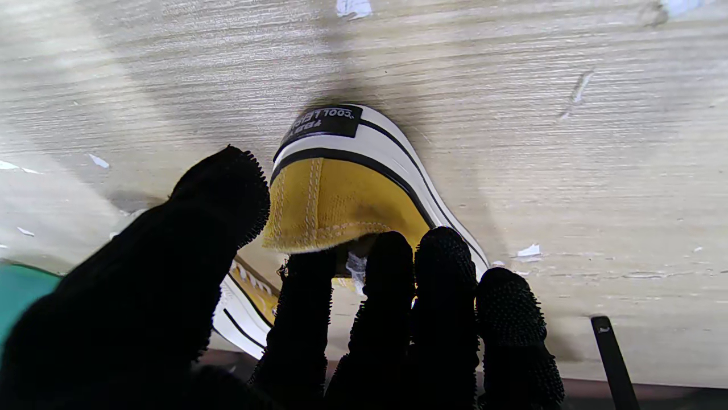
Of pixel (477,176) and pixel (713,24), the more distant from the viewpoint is pixel (477,176).
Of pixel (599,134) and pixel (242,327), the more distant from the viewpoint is pixel (242,327).
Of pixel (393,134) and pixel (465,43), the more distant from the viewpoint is pixel (393,134).
